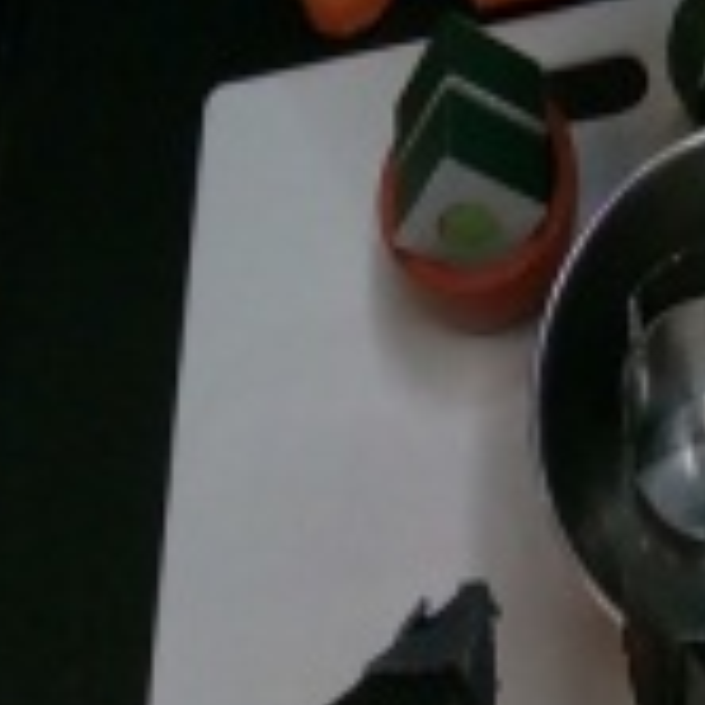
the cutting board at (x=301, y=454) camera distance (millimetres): 367
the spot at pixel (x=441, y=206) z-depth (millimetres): 334
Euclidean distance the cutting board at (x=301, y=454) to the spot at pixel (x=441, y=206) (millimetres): 86
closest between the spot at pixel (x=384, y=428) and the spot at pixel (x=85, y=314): spot at pixel (x=384, y=428)
